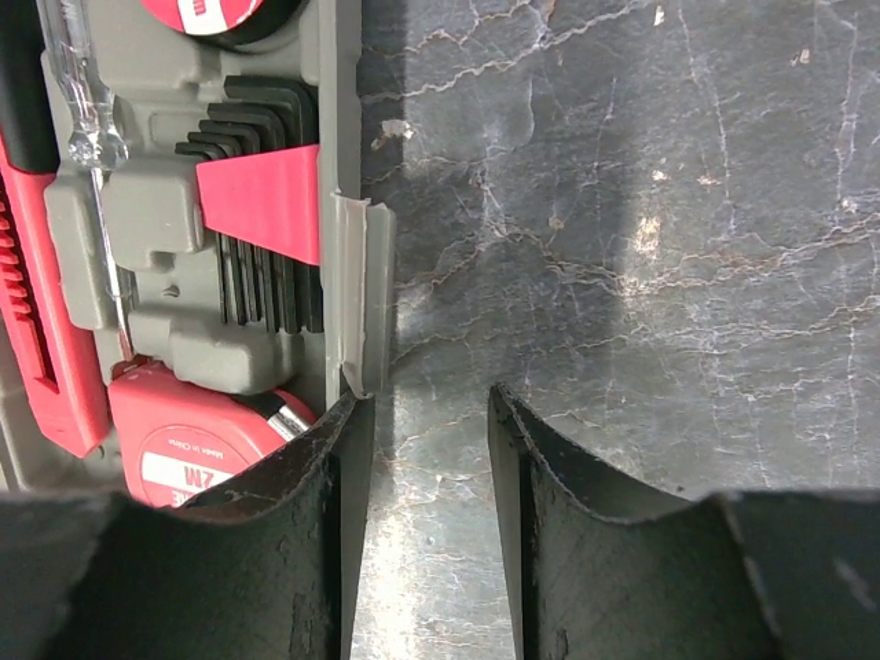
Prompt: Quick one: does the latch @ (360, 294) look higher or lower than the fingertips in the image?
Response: higher

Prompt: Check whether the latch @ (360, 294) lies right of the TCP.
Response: no

